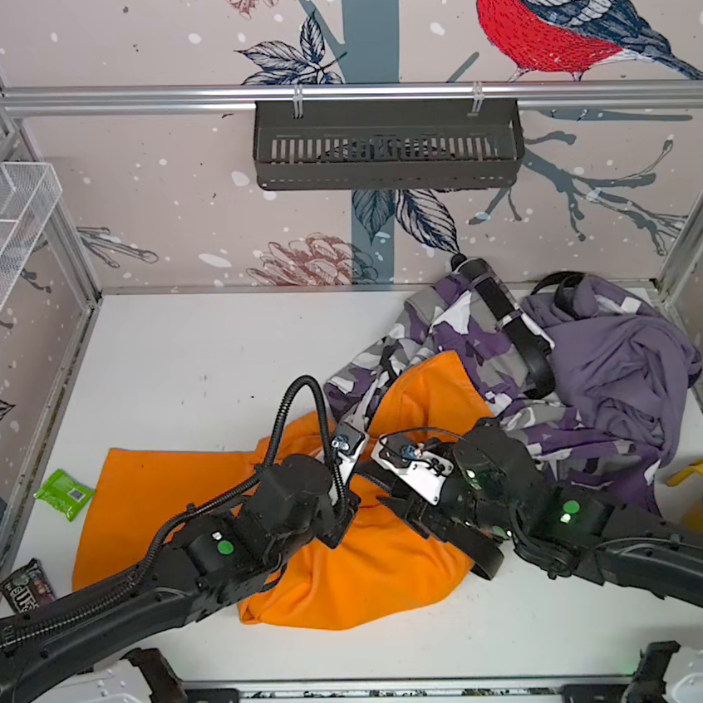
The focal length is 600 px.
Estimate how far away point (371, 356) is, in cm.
111.2
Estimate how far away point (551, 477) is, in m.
0.96
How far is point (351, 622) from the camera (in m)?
0.79
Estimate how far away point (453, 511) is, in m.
0.68
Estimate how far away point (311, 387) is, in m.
0.63
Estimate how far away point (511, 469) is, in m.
0.57
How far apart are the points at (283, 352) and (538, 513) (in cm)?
61.6
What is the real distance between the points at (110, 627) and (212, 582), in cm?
9.1
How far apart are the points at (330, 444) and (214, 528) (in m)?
0.15
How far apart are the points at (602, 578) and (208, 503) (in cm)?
38.8
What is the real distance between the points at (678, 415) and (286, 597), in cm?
66.5
